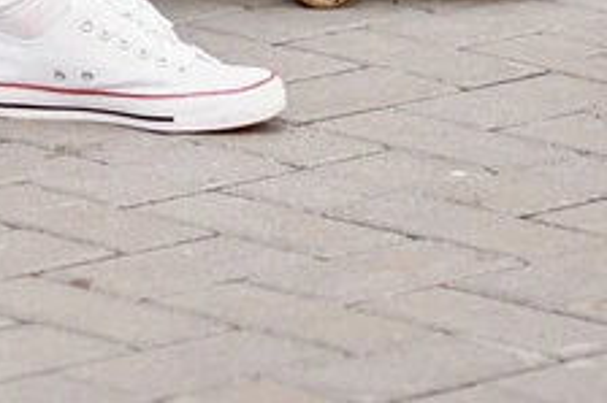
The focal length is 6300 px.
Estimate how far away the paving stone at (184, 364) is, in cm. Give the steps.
Opposite edges: (88, 369), (289, 367)
True span ≈ 20.6 cm
Span in the image = √((289 - 88)² + (369 - 367)²) = 201 px
Distance = focal length × true span / span in the image = 6300 × 20.6 / 201 = 645.7 cm
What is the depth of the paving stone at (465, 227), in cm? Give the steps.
Opposite edges: (354, 211), (606, 252)
True span ≈ 29.9 cm
Span in the image = √((606 - 354)² + (252 - 211)²) = 255 px
Distance = focal length × true span / span in the image = 6300 × 29.9 / 255 = 738.7 cm
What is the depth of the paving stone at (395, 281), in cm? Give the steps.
Opposite edges: (243, 279), (515, 264)
True span ≈ 30.4 cm
Span in the image = √((515 - 243)² + (279 - 264)²) = 272 px
Distance = focal length × true span / span in the image = 6300 × 30.4 / 272 = 704.1 cm
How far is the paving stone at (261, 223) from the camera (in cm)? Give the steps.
Opposite edges: (149, 210), (404, 243)
True span ≈ 30.0 cm
Span in the image = √((404 - 149)² + (243 - 210)²) = 257 px
Distance = focal length × true span / span in the image = 6300 × 30.0 / 257 = 735.4 cm
